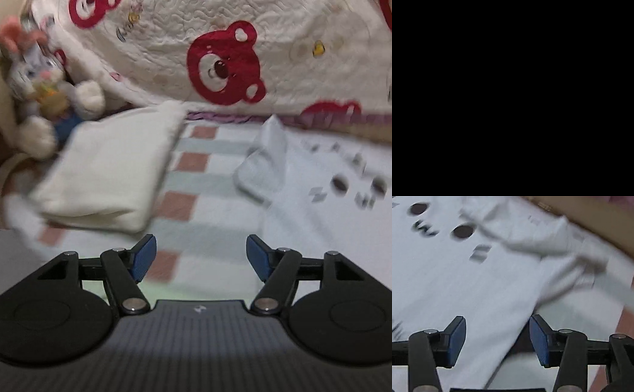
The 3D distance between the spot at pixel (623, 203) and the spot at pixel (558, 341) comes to 47.6 cm.
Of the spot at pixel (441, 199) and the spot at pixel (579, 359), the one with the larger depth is the spot at pixel (441, 199).
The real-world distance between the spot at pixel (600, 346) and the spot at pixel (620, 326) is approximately 30.6 cm.
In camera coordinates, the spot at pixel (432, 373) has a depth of 6.8 cm.
